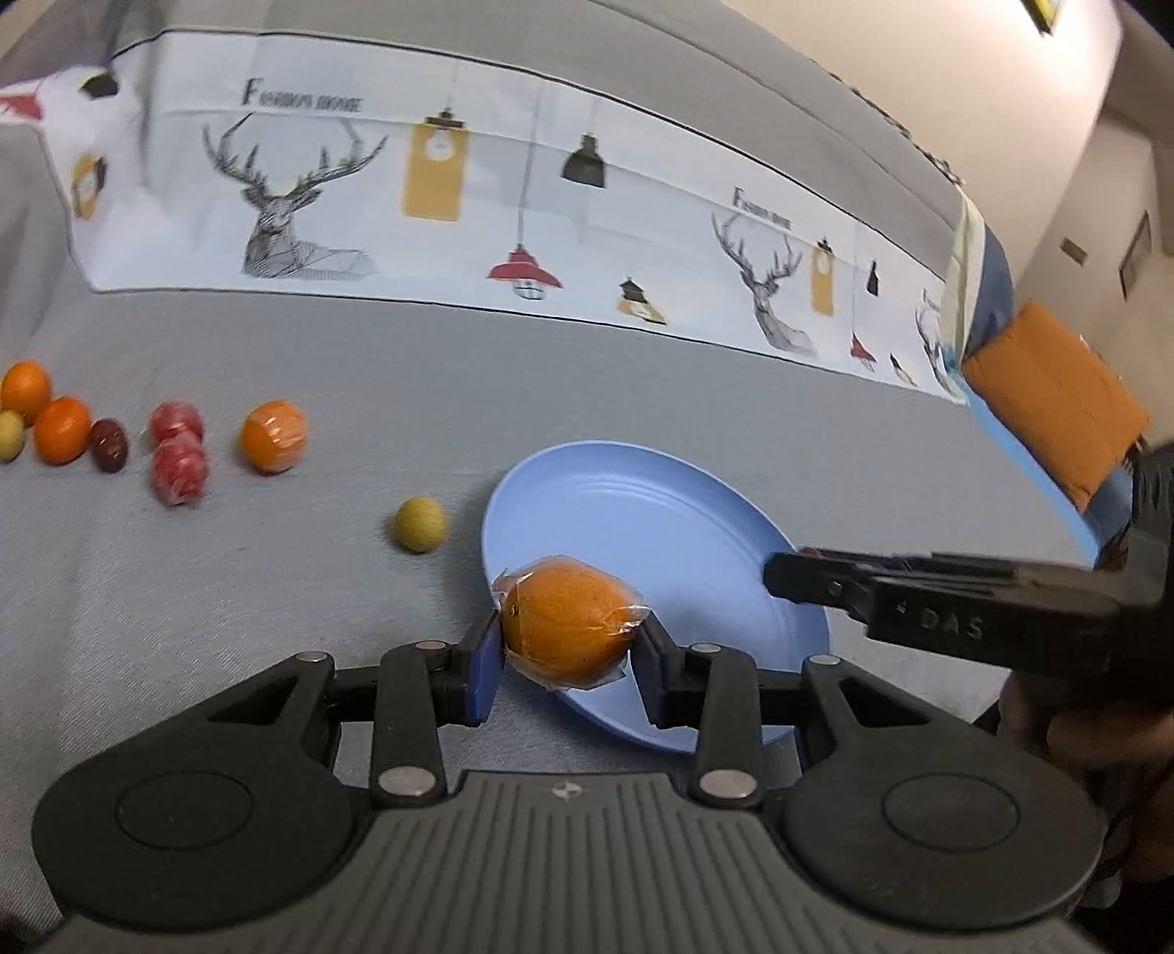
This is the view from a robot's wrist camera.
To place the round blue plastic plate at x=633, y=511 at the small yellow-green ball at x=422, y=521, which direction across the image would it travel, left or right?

left

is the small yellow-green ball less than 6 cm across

yes

